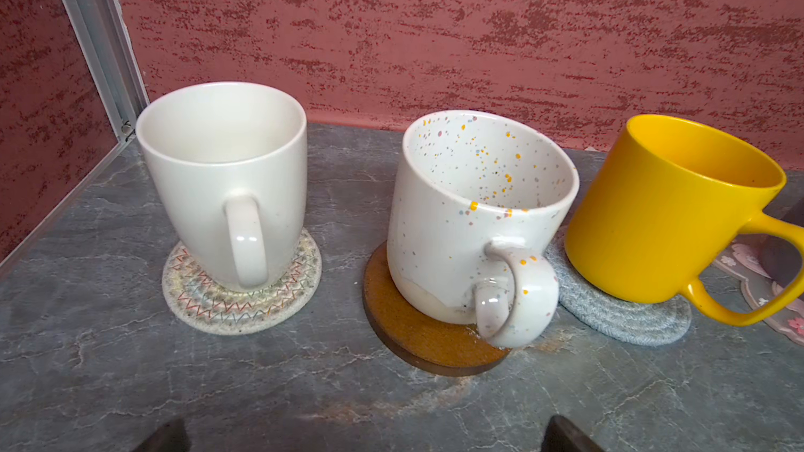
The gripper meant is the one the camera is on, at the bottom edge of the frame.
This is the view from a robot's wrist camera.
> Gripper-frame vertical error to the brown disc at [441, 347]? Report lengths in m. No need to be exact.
0.07 meters down.
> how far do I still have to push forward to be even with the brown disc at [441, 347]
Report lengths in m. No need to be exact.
Around 0.10 meters.
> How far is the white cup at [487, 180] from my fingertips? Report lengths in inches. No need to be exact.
Around 7 inches.
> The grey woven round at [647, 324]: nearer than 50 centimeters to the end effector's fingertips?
Yep.
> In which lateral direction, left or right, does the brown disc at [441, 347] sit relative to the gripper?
Right.
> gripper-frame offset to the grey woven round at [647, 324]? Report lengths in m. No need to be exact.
0.19 meters right, 0.08 meters down, 0.13 meters forward.
